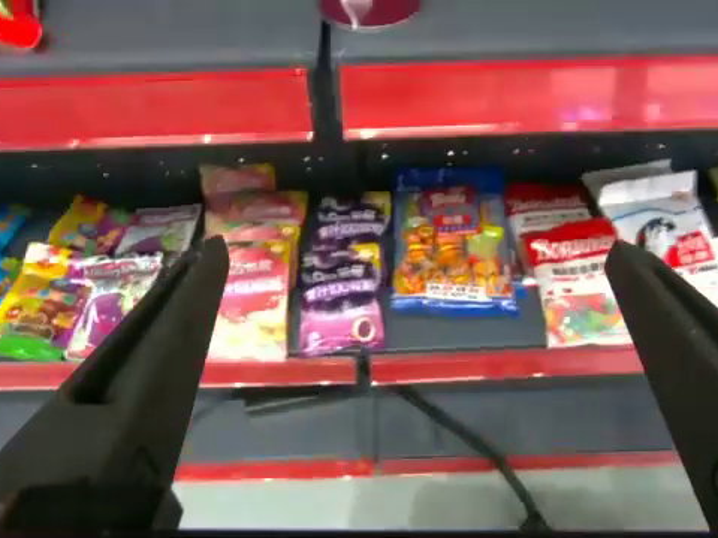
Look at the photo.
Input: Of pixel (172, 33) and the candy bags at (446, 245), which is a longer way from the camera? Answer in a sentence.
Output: Of pixel (172, 33) and the candy bags at (446, 245), the more remote from the camera is the candy bags at (446, 245).
